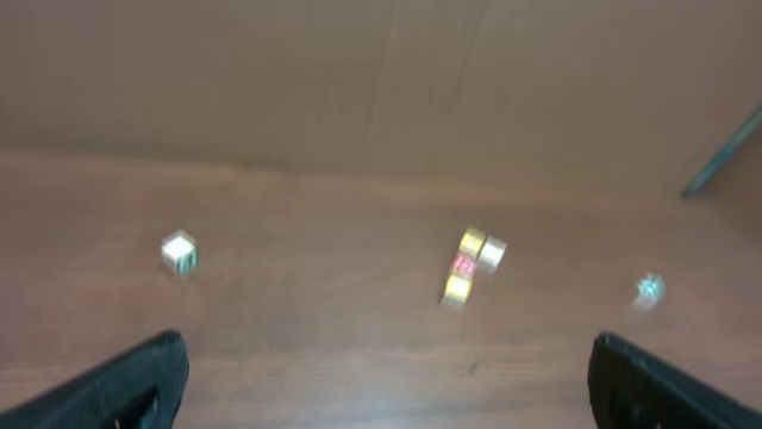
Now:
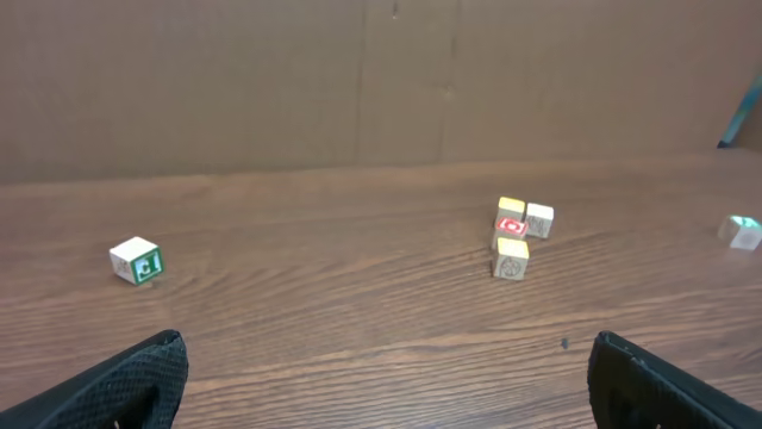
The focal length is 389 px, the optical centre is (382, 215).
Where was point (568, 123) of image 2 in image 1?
[548, 161]
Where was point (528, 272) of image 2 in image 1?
[467, 304]
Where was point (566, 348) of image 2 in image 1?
[472, 371]
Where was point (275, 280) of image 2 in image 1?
[279, 284]
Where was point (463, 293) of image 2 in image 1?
[414, 316]
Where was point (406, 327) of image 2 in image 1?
[366, 338]
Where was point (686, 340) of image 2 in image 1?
[559, 378]
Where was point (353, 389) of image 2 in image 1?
[322, 379]
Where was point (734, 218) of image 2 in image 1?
[641, 284]
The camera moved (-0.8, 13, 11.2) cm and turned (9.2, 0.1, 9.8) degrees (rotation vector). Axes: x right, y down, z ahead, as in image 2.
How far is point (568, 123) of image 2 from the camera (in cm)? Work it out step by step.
In image 1: (548, 161)
Lens distortion: small
With the camera's turn undone = (548, 161) rotated by (-9.2, -0.1, -9.8) degrees = (539, 197)
Parallax in y = 197 - 123 = 74 px
Pixels from centre = 197 - 215 = -18 px
Depth = (focal length × move down - pixels from centre × move ahead) / parallax = (389 × 13 - (-18) × 11.2) / 74 = (5057 - (-201.6)) / 74 = 5258.6 / 74 = 71.1 cm
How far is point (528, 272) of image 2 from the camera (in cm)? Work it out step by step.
In image 1: (467, 304)
Lens distortion: small
With the camera's turn undone = (467, 304) rotated by (-9.2, -0.1, -9.8) degrees = (490, 356)
Parallax in y = 356 - 272 = 84 px
Pixels from centre = 356 - 215 = 141 px
Depth = (focal length × move down - pixels from centre × move ahead) / parallax = (389 × 13 - 141 × 11.2) / 84 = (5057 - 1579.2) / 84 = 3477.8 / 84 = 41.4 cm
